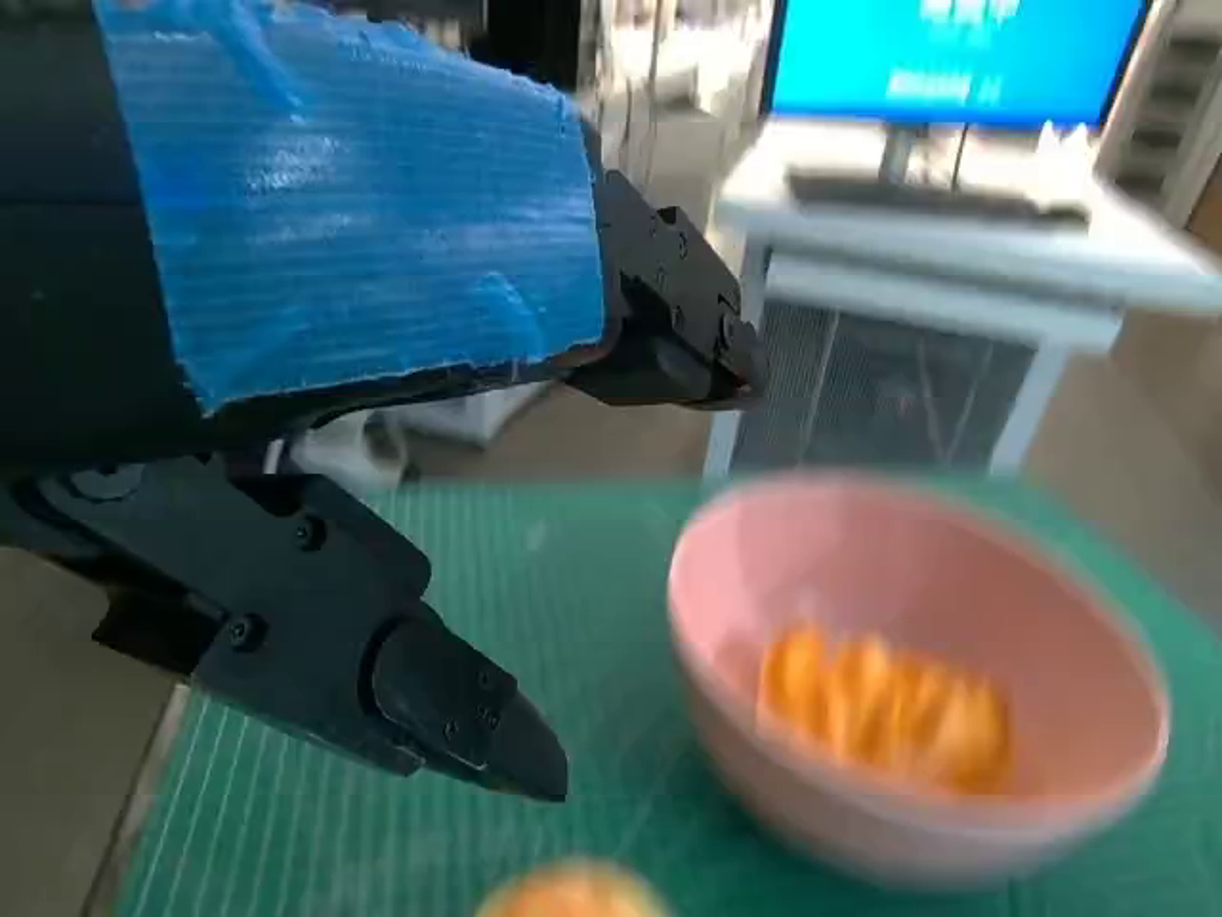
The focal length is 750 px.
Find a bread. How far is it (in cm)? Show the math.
Location: (888, 698)
Endpoints: (761, 667), (1016, 753)
Size in the image = sqrt((1016 - 761)**2 + (753 - 667)**2) = 269 px
Physical size ~ 11.4 cm
Depth = focal length * physical size / size in the image = 750 * 11.4 / 269 = 31.8 cm
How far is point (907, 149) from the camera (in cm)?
110.7
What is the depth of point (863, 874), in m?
0.285
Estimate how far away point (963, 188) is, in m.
1.128
